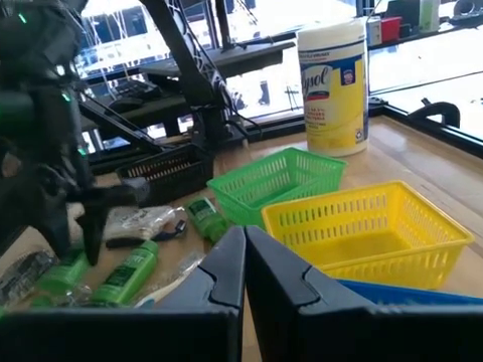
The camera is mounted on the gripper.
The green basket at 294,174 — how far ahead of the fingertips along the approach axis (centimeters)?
37 centimeters
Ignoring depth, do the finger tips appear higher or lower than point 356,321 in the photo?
higher
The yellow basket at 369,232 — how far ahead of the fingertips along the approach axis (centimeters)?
22 centimeters
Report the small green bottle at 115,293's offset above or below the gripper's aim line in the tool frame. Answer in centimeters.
17 centimeters down
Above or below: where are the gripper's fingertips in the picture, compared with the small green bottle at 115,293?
above
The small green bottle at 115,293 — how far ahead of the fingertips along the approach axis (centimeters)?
17 centimeters
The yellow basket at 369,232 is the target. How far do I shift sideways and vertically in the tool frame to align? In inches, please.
6 inches right; 5 inches down
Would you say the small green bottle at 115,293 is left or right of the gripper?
left
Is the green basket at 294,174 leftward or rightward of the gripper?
right
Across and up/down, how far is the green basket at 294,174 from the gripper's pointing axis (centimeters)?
11 centimeters right; 11 centimeters down
